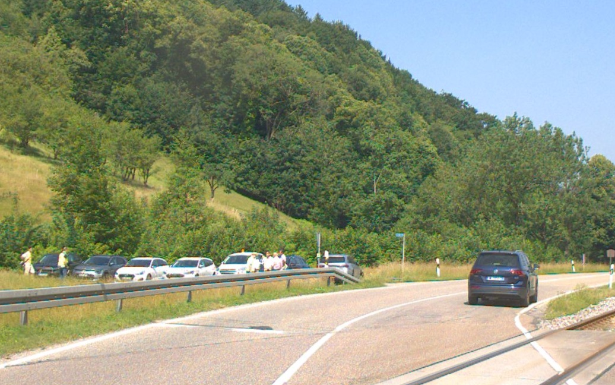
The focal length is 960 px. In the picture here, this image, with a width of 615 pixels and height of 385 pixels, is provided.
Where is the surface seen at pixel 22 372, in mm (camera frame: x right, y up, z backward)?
(-3141, -1895, -10692)

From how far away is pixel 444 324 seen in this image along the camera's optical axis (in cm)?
1883

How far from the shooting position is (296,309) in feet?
72.6

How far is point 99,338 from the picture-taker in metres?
14.2

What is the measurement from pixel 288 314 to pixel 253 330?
3910 millimetres

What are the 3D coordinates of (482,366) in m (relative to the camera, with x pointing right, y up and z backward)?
(2.25, -2.12, -12.12)

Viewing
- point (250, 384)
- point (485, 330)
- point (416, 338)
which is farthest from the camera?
point (485, 330)

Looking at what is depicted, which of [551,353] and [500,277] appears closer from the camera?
[551,353]

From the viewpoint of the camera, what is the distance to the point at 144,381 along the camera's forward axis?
10.3 meters

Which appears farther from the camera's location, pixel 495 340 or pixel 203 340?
pixel 495 340

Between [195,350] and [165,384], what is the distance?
3.07 metres

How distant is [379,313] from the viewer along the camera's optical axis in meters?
21.7

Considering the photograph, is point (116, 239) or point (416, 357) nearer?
point (416, 357)

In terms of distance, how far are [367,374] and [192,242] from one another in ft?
193

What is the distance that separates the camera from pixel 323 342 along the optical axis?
14650mm

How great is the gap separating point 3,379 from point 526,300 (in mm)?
20055

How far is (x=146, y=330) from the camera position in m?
15.7

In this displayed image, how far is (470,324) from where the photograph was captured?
61.8ft

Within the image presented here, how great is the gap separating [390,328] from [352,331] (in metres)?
1.02

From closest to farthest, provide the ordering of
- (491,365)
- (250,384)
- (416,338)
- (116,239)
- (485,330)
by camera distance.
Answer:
(250,384) → (491,365) → (416,338) → (485,330) → (116,239)

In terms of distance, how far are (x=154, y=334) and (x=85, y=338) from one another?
136 cm

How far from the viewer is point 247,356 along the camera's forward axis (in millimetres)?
12628

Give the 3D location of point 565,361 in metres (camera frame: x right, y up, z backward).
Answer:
(3.47, -2.16, -12.62)
